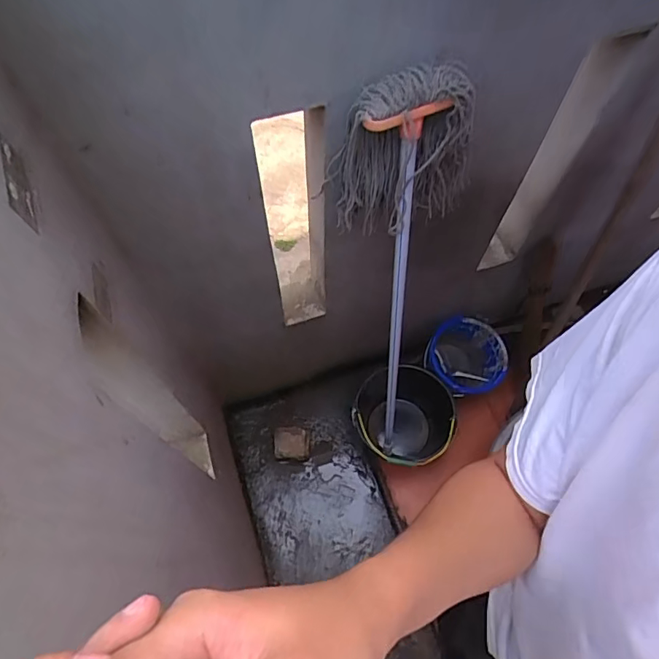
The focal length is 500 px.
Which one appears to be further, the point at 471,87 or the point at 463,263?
the point at 463,263

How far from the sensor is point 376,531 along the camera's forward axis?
1506mm

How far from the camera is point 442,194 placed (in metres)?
0.830

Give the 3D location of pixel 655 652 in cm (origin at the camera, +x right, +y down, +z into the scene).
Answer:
(17.3, 17.1, 26.4)

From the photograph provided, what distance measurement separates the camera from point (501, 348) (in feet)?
4.993

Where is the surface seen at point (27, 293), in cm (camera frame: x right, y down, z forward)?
(-24.6, -2.9, 40.5)

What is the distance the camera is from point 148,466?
1.929ft

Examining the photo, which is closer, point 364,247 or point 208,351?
point 364,247

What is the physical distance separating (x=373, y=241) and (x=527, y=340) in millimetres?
1072

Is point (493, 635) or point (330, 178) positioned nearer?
point (493, 635)

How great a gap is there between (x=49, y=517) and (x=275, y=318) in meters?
0.867

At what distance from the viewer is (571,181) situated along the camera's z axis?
1000 mm

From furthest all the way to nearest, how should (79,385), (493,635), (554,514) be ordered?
(493,635)
(79,385)
(554,514)

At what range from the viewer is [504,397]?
59.10 inches

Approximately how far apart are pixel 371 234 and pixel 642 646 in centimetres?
66.8

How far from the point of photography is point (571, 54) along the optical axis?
2.172ft

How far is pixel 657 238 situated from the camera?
4.443ft

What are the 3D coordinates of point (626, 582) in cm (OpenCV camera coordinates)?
(17.0, 14.5, 28.5)

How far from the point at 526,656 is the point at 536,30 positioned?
64.4 cm

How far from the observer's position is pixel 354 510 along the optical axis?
1.524 m

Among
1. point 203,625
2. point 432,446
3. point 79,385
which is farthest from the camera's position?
point 432,446

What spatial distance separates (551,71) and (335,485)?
1.241 meters

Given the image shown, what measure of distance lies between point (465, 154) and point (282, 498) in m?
1.168
